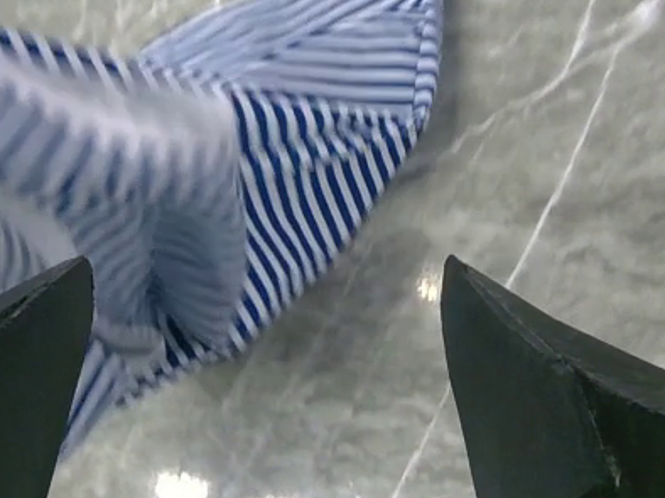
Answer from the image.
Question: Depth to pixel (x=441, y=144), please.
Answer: I'd say 37.0 cm.

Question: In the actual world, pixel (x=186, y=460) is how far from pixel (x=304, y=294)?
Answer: Somewhere around 11.9 cm.

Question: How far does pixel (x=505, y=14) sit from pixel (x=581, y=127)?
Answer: Somewhere around 8.0 cm.

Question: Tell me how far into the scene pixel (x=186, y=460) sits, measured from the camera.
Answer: It's 39.0 cm away.

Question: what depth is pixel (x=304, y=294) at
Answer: The camera is 38.3 cm from pixel (x=304, y=294).

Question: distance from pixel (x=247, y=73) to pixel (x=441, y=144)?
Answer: 13.0 cm or so.

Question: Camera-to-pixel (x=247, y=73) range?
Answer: 40.6 cm from the camera.

